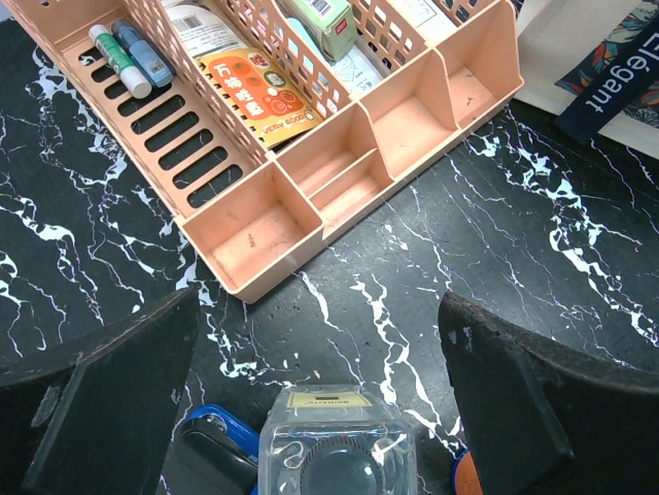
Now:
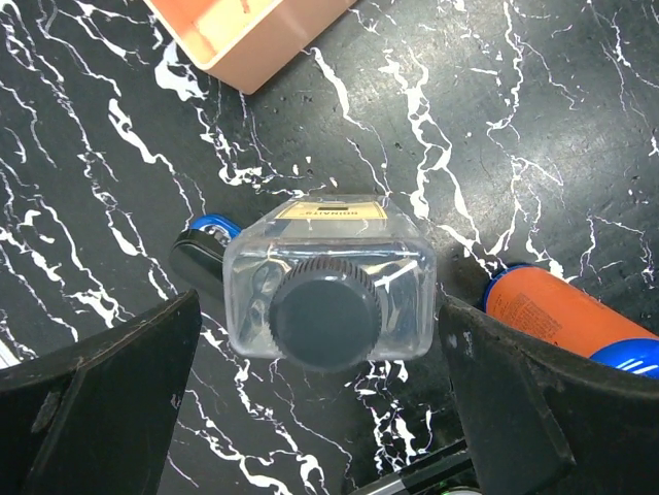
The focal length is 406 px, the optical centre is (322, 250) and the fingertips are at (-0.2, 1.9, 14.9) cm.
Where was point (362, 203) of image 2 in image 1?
[345, 393]
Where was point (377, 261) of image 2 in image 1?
[373, 438]
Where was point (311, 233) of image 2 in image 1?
[323, 418]
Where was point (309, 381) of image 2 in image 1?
out of view
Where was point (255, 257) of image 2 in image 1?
[287, 437]
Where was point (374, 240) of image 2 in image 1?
[369, 422]
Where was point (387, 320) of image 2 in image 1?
[386, 484]
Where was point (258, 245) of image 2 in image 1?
[288, 428]
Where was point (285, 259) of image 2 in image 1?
[308, 438]
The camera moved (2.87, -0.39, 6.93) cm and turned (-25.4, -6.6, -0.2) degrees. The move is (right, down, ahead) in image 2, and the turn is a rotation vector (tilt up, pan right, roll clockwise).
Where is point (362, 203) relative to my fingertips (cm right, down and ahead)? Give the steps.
In image 1: (345, 393)
Lens distortion: small
With the camera's turn undone = (345, 393) rotated by (25.4, 6.6, 0.2) degrees = (391, 208)
Disparity in x = 391 − 362 = 29 px
Pixels from centre = 391 − 322 = 69 px
Depth = (focal length × move right − pixels from centre × move ahead) / disparity = (406 × 2.87 − 69 × 6.93) / 29 = (1165.22 − 478.17) / 29 = 687.05 / 29 = 23.7 cm
Right of the camera = (x − centre x) × depth / focal length = (362 − 322) × 23.7 / 406 = 2.3 cm
Down from the camera = (y − centre y) × depth / focal length = (203 − 250) × 23.7 / 406 = -2.7 cm
Offset = (right, down, depth) − fingertips = (2.3, -2.7, 23.7) − (-0.2, 1.9, 14.9) = (2.5, -4.6, 8.8) cm
Would the fingertips close on that exact spot? no
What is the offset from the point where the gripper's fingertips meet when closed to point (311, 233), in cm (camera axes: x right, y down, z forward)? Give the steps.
In image 1: (323, 418)
Lens distortion: small
With the camera's turn undone = (323, 418) rotated by (25.4, 6.6, 0.2) degrees = (369, 230)
Disparity in x = 369 − 311 = 58 px
Pixels from centre = 369 − 322 = 47 px
Depth = (focal length × move right − pixels from centre × move ahead) / disparity = (406 × 2.87 − 47 × 6.93) / 58 = (1165.22 − 325.71) / 58 = 839.51 / 58 = 14.5 cm
Right of the camera = (x − centre x) × depth / focal length = (311 − 322) × 14.5 / 406 = -0.4 cm
Down from the camera = (y − centre y) × depth / focal length = (233 − 250) × 14.5 / 406 = -0.6 cm
Offset = (right, down, depth) − fingertips = (-0.4, -0.6, 14.5) − (-0.2, 1.9, 14.9) = (-0.2, -2.5, -0.4) cm
Would the fingertips close on that exact spot? no
